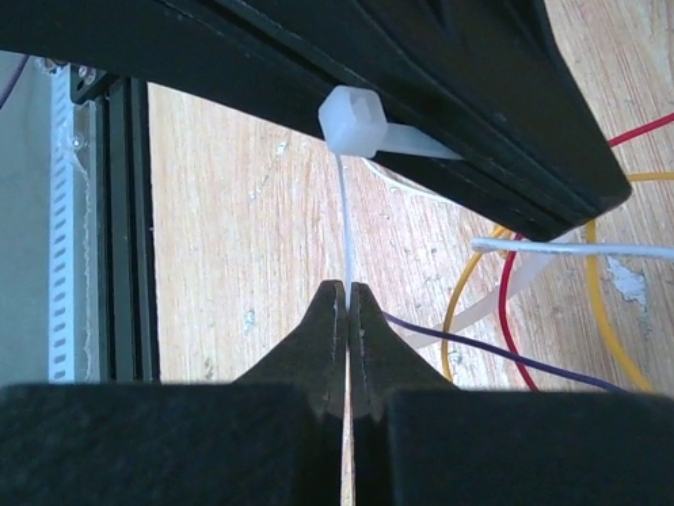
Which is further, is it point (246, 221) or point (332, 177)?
point (246, 221)

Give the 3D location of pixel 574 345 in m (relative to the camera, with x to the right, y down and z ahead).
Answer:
(0.074, 0.029, 0.163)

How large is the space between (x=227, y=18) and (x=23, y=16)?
0.091 feet

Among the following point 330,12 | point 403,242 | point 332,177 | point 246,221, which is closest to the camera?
point 330,12

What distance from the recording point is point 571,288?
166mm

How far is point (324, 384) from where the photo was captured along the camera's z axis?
0.078 m

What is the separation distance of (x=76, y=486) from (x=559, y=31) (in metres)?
0.194

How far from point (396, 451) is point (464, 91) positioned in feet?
0.171

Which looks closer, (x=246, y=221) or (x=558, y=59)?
(x=558, y=59)

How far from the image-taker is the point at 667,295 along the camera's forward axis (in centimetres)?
14.8

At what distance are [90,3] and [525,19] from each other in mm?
67

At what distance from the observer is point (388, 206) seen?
21.6 centimetres

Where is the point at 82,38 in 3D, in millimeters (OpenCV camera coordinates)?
(-36, -30, 75)

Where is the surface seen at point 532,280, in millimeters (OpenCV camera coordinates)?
(65, 9, 174)

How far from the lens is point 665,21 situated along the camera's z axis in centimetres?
15.5

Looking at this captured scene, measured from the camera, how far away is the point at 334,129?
2.74 inches

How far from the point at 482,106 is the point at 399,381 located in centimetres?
4.2

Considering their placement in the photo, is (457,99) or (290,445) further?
(457,99)

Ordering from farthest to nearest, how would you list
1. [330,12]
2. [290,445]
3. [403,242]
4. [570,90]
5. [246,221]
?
[246,221] → [403,242] → [570,90] → [330,12] → [290,445]

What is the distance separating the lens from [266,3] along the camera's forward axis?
0.218 feet

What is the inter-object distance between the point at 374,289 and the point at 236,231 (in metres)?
0.094

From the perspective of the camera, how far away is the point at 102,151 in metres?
0.377

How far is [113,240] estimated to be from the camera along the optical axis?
35.4 cm
